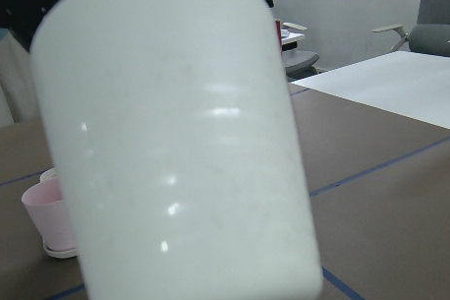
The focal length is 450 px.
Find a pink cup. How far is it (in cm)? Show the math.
Position in the image: (42, 200)
Edge pixels: (38, 184), (59, 251)
Size in the image = √((59 - 38)² + (251 - 184)²) = 70 px
True size ≈ 9.3 cm
Depth = focal length · true size / size in the image = 450 · 9.3 / 70 = 59.8 cm
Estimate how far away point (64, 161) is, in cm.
12.0
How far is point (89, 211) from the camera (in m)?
0.114
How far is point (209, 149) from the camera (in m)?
0.109
